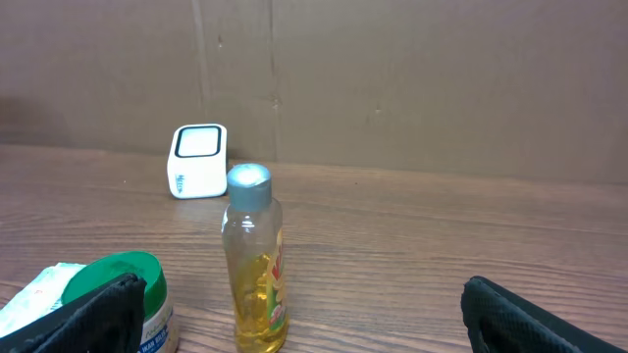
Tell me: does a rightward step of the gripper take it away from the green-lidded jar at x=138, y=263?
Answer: Yes
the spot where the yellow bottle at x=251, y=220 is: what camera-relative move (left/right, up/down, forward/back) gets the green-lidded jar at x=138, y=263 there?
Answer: Right by 96 mm, up by 39 mm, back by 27 mm
